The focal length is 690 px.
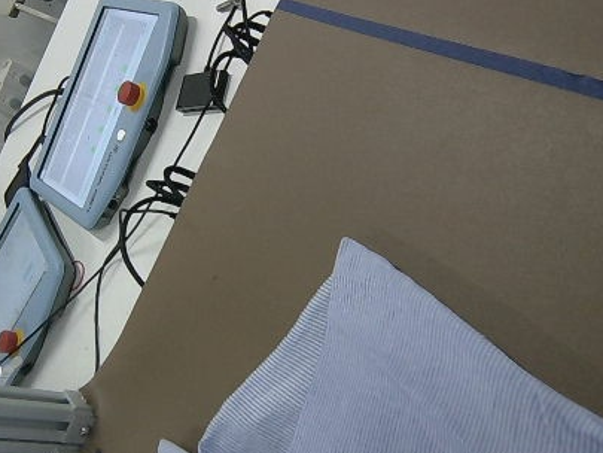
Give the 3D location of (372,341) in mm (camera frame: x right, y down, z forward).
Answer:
(41, 67, 406)

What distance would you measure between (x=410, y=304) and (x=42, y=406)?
12.66 inches

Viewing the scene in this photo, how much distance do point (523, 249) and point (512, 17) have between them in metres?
0.141

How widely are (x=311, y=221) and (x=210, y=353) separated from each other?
127 millimetres

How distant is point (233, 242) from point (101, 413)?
0.193m

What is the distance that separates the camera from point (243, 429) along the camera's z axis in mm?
458

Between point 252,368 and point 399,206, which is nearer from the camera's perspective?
point 399,206

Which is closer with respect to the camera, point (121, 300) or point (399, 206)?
point (399, 206)

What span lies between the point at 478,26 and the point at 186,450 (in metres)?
0.350

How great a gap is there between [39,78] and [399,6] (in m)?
0.824

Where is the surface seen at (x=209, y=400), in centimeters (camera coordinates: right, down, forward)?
(-6.7, 12.5, 49.7)

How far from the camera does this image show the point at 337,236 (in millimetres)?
456

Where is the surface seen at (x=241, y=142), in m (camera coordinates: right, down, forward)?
(-0.048, -0.068, 0.548)

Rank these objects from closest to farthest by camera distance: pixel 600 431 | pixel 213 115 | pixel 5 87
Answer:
pixel 600 431 < pixel 213 115 < pixel 5 87

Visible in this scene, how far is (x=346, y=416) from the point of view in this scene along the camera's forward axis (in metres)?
0.408

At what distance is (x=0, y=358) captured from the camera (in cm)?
88.4

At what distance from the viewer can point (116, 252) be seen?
810 millimetres

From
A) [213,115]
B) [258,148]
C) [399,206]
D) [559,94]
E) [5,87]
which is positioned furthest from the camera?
[5,87]

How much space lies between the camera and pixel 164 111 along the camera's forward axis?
0.826 m

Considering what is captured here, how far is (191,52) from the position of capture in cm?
82.4

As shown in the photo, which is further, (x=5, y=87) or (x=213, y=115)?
(x=5, y=87)

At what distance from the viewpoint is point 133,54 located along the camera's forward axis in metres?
0.852

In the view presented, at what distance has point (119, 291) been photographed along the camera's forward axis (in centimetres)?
79.7
